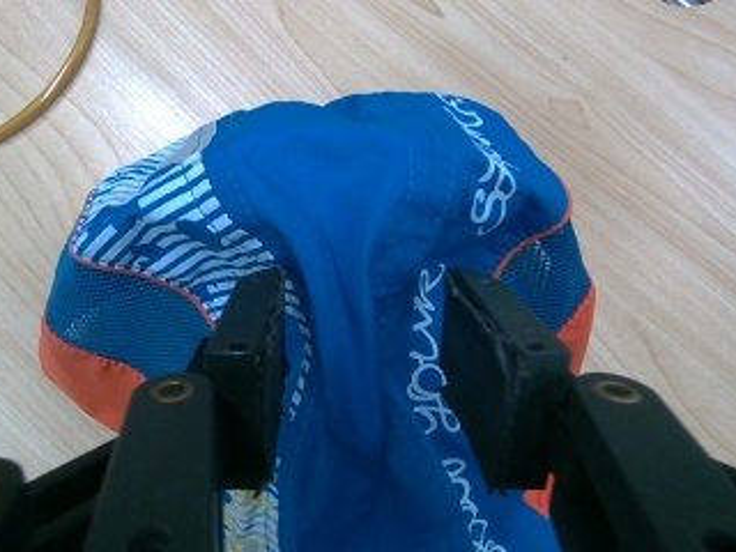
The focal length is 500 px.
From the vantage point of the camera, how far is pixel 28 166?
0.660 feet

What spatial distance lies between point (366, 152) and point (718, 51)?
0.773 feet

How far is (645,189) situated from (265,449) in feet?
0.71

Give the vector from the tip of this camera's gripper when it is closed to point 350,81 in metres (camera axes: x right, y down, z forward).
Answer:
(-0.007, -0.093, 0.111)

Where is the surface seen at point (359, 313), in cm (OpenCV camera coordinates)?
(-0.2, 0.7, 9.1)

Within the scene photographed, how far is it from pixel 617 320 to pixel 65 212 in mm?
235

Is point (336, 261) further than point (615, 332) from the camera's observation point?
No

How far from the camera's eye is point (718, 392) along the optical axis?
215 millimetres

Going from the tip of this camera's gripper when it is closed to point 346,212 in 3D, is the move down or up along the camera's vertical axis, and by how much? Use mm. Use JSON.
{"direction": "up", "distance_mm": 18}

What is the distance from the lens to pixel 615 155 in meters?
0.23

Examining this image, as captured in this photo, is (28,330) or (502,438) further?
(28,330)

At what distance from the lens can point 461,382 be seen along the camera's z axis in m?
0.09

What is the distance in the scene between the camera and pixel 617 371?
0.21 meters

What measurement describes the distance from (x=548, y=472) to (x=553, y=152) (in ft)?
0.59

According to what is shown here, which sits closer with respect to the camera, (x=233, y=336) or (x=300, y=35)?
(x=233, y=336)

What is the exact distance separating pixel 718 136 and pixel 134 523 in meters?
0.28

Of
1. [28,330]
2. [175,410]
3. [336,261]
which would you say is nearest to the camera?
[175,410]

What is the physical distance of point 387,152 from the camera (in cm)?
9.8

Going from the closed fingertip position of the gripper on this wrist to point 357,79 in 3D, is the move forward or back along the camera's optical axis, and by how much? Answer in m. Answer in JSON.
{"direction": "forward", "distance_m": 0.111}

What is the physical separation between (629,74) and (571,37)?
0.03 meters

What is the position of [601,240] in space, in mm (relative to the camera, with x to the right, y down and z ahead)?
(99, -15, 222)

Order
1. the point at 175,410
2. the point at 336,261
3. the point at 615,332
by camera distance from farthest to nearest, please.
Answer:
the point at 615,332, the point at 336,261, the point at 175,410

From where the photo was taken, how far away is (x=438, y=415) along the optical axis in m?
0.10

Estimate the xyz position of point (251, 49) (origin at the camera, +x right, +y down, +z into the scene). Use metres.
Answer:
(-0.053, -0.102, 0.221)

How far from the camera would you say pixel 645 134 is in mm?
233

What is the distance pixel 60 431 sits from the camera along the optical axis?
185mm

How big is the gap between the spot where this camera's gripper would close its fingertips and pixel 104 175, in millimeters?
152
